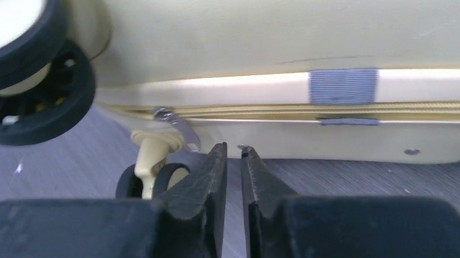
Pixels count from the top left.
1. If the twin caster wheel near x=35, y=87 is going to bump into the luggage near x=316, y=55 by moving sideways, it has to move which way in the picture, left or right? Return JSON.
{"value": "right"}
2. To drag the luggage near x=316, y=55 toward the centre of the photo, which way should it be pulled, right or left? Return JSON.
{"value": "left"}
